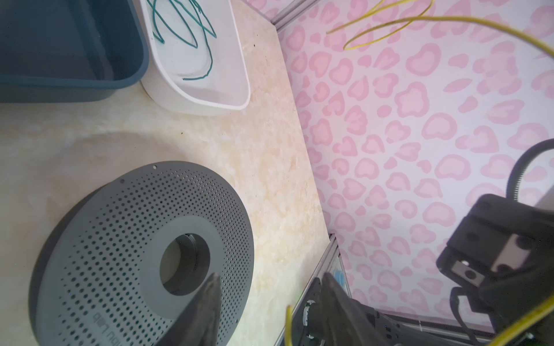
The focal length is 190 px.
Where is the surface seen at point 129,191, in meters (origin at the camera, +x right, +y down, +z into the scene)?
(-0.120, 0.015, 0.166)

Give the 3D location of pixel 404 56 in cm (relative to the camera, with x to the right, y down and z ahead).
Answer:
(36.9, -29.6, 52.8)

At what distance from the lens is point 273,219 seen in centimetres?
43.8

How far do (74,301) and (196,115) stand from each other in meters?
0.254

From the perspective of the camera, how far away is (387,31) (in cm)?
53.5

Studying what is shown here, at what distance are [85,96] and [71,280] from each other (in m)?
0.150

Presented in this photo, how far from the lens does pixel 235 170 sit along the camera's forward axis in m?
0.369

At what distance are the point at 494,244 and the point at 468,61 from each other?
0.547 meters

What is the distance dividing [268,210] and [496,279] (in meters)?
0.335

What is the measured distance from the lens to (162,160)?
262mm

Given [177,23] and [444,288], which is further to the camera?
[444,288]

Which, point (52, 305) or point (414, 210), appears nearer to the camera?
point (52, 305)

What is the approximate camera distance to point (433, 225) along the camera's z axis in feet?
1.877

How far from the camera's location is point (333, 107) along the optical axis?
0.648 meters

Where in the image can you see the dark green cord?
(211, 61)

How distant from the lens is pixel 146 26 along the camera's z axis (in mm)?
208

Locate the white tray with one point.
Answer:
(210, 99)

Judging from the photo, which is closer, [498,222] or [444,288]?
[498,222]

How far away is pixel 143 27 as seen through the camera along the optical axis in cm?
20.9
